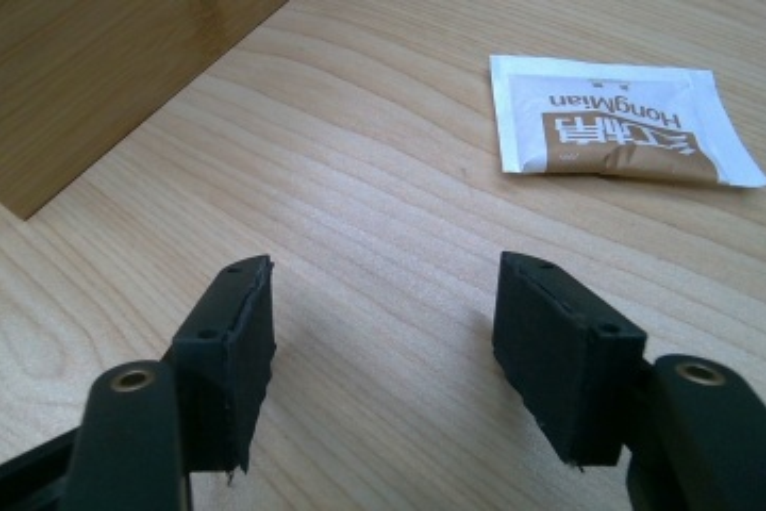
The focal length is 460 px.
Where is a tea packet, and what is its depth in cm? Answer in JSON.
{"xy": [611, 120], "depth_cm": 12.7}
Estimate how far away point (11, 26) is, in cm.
10.6
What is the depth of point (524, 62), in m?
0.147
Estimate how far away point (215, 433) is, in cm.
6.6
